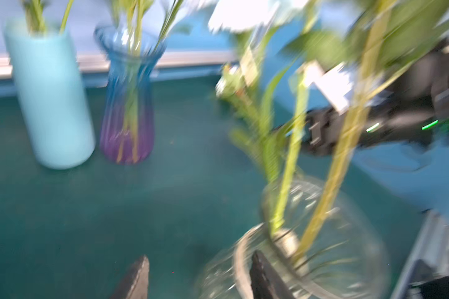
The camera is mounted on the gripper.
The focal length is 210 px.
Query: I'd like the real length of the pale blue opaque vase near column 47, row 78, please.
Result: About 20.6cm.
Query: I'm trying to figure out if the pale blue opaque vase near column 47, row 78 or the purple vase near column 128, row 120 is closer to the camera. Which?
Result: The pale blue opaque vase is closest.
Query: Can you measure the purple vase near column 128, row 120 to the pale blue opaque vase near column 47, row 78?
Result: Estimated: 12.0cm.
